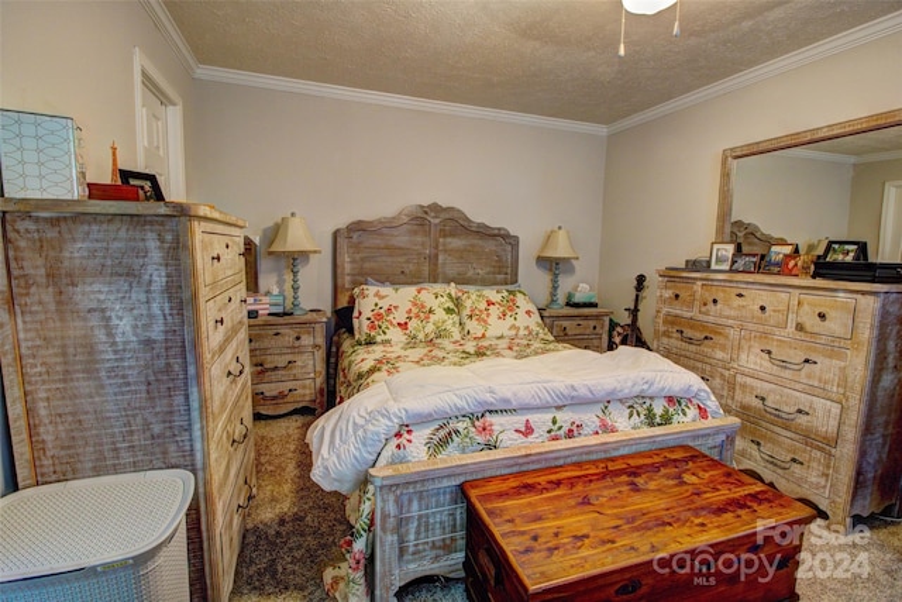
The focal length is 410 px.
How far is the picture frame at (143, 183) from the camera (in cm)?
168.9
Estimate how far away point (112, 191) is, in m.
1.225
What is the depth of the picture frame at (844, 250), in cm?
220.7
